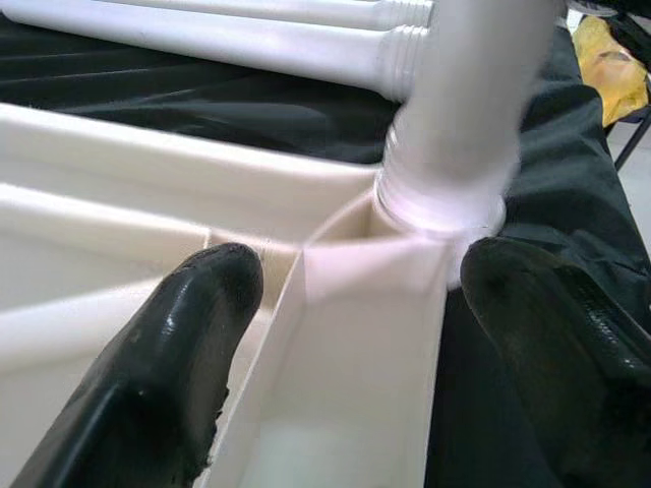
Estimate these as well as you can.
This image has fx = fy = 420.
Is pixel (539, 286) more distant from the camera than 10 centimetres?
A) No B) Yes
A
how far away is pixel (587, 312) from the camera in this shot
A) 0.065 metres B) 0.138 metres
A
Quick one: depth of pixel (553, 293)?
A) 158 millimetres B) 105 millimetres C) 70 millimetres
C
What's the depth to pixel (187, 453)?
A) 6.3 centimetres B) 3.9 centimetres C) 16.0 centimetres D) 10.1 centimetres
A
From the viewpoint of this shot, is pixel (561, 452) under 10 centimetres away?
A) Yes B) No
A
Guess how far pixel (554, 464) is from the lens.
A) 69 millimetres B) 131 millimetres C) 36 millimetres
A
